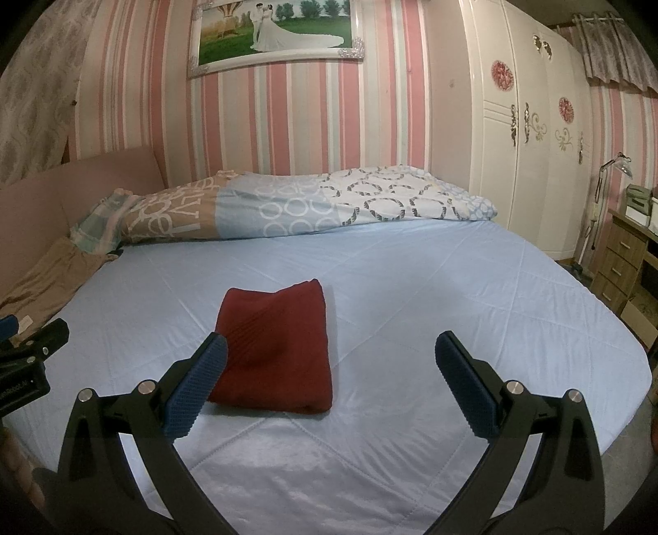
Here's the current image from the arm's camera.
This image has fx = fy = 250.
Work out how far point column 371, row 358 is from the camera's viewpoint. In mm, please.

424 millimeters.

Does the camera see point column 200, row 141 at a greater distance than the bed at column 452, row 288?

Yep.

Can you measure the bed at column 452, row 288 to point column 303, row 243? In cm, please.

52.6 centimeters.

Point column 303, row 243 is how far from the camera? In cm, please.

90.0 centimeters.

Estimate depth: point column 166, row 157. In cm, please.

162.9 centimeters.

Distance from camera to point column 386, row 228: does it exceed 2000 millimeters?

Nope.

